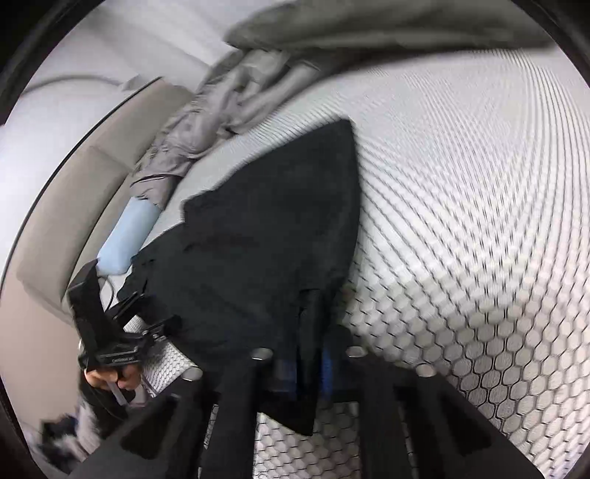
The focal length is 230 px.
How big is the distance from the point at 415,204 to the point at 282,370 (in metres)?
0.14

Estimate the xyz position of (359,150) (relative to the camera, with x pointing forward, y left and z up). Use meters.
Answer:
(0.215, -0.060, 0.108)

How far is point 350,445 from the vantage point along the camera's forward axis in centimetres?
8.8

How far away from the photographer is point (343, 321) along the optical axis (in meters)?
0.14

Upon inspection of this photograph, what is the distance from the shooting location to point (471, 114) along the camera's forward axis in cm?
14.4

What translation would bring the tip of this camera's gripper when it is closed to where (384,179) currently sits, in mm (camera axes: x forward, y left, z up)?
(45, -68, 98)

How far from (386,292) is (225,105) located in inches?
28.04

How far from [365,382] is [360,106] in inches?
13.26

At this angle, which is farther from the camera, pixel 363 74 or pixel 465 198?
pixel 363 74

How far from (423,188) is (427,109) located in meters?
0.13

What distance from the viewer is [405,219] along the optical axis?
14.4 cm

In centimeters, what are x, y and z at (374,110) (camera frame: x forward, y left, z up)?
(24.4, -9.5, 18.7)

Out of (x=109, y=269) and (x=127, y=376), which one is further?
(x=109, y=269)

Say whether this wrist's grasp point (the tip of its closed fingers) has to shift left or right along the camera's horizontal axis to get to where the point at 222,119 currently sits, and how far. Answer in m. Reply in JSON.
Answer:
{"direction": "left", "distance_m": 0.257}

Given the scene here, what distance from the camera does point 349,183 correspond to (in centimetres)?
18.8

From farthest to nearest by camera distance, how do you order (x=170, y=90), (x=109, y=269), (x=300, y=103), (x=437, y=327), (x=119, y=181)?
1. (x=170, y=90)
2. (x=119, y=181)
3. (x=109, y=269)
4. (x=300, y=103)
5. (x=437, y=327)

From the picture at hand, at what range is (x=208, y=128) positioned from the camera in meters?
0.64

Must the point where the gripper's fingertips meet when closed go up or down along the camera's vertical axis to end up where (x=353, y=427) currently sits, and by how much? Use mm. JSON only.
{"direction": "down", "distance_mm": 59}

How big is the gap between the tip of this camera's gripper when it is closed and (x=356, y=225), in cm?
8.0

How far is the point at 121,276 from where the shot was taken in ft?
2.17

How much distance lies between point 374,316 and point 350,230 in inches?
2.69

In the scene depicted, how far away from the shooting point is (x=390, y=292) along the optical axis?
126 mm

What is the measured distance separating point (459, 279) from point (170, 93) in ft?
6.87

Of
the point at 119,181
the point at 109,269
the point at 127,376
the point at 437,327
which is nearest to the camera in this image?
the point at 437,327

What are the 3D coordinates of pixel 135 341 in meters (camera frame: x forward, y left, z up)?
(0.204, 0.202, -0.106)

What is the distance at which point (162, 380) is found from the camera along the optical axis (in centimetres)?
21.0

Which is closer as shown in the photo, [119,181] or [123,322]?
[123,322]
